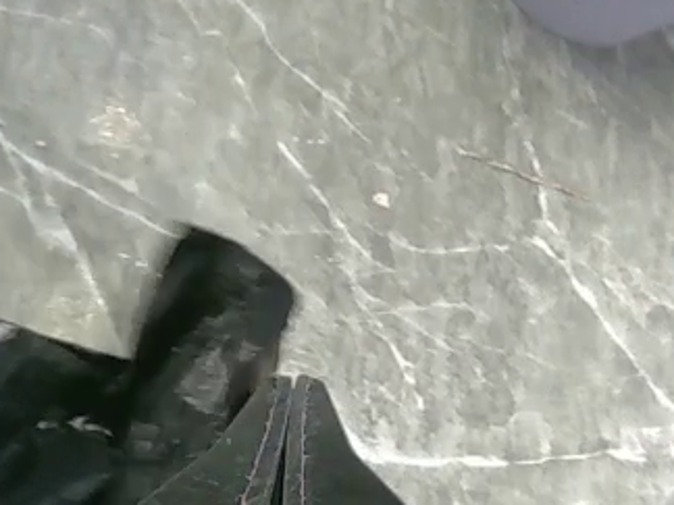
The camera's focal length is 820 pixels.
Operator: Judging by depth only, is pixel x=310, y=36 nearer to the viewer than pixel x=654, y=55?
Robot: yes
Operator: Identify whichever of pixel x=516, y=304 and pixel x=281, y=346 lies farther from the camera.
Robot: Pixel x=516, y=304 sits farther back.
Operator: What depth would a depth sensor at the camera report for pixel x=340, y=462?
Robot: Pixel x=340, y=462 sits about 0.103 metres away.
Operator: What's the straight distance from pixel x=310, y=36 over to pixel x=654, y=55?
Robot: Straight line: 0.279 metres.
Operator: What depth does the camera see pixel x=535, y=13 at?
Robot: 0.558 metres.
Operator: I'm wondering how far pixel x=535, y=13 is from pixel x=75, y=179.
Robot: The distance is about 0.327 metres.
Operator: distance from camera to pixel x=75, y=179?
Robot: 0.404 metres, roughly.
